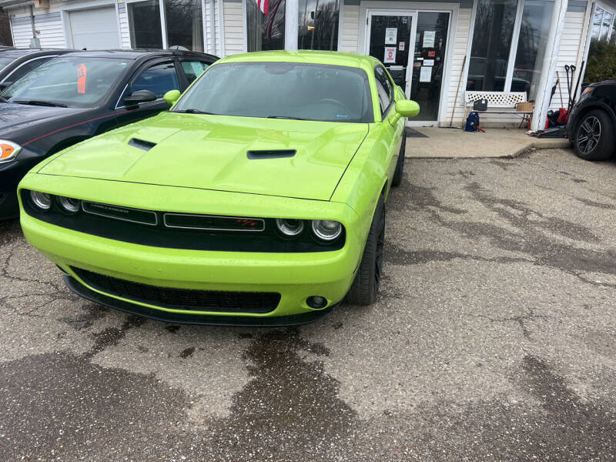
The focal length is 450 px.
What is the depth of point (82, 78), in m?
4.812
